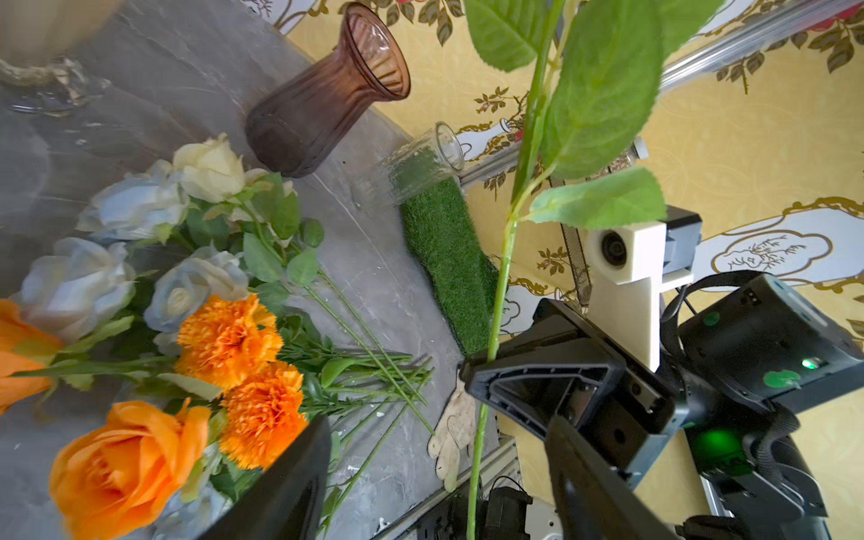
- the orange marigold seen at [262, 403] left-right offset from the gripper axis: left 132 millimetres
- finger-to-orange rose seen at [118, 473] gap: 197 millimetres
- fingers to the flower stem seen at [364, 323] forward along the gripper's axis: 317 millimetres
- the flower stem seen at [364, 323] left-right relation to gripper: left
- approach-axis distance from fingertips to the orange marigold seen at [262, 403]: 98 millimetres
